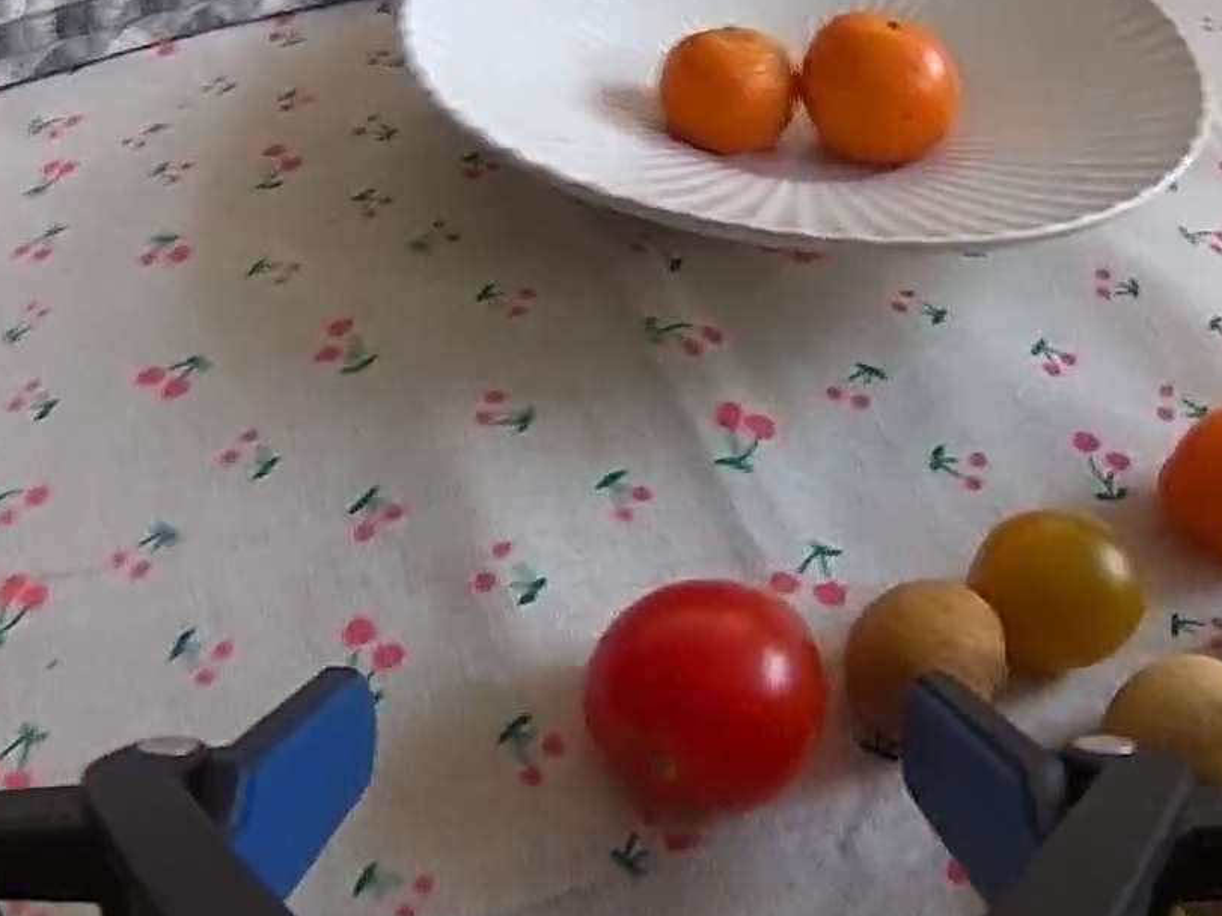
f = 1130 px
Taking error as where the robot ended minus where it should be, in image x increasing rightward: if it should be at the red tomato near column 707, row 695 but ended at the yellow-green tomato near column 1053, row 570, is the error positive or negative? Positive.
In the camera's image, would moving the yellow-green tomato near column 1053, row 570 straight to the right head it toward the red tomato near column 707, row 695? No.
